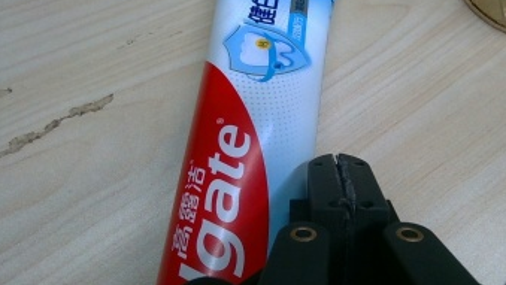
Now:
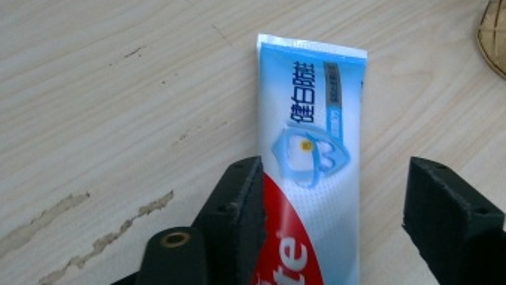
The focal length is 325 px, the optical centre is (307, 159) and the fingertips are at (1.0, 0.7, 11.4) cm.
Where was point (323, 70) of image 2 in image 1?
out of view
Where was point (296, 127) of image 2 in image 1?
[253, 26]
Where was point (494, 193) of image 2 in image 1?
[466, 125]
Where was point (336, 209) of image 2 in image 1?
[289, 106]
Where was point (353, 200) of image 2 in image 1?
[309, 101]
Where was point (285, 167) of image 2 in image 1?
[236, 60]
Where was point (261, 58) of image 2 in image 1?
out of view
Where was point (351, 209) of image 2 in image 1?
[307, 109]
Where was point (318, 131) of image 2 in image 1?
[278, 32]
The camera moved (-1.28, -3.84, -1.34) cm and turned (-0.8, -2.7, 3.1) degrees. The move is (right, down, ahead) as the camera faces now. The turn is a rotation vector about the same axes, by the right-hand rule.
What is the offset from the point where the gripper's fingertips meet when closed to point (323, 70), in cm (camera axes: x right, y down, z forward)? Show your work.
Match in image 1: out of view, so can't triangulate
Depth by eye ≈ 15.9 cm
Right of the camera = (x - centre x) × depth / focal length = (323 - 307) × 15.9 / 325 = 0.8 cm
Down from the camera = (y - centre y) × depth / focal length = (70 - 159) × 15.9 / 325 = -4.4 cm
From the fingertips = (right, down, depth) - fingertips = (0.8, -4.4, 15.9) - (1.0, 0.7, 11.4) = (-0.2, -5.1, 4.5) cm
Would the fingertips close on that exact spot? no
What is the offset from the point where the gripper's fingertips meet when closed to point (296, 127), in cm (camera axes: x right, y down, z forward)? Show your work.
Match in image 1: (253, 26)
Lens distortion: small
Corrected for the turn = (253, 26) rotated by (0.8, 2.7, -3.1) degrees = (261, 24)
Parallax in y = 24 - 127 = -103 px
Pixels from centre = 24 - 159 = -135 px
Depth = (focal length × move down - pixels from centre × move ahead) / parallax = (325 × (-3.84) - (-135) × (-1.34)) / (-103) = (-1248 - 180.9) / (-103) = -1428.9 / (-103) = 13.9 cm
Right of the camera = (x - centre x) × depth / focal length = (296 - 307) × 13.9 / 325 = -0.5 cm
Down from the camera = (y - centre y) × depth / focal length = (127 - 159) × 13.9 / 325 = -1.4 cm
From the fingertips = (right, down, depth) - fingertips = (-0.5, -1.4, 13.9) - (1.0, 0.7, 11.4) = (-1.5, -2.1, 2.5) cm
Would the fingertips close on that exact spot? no
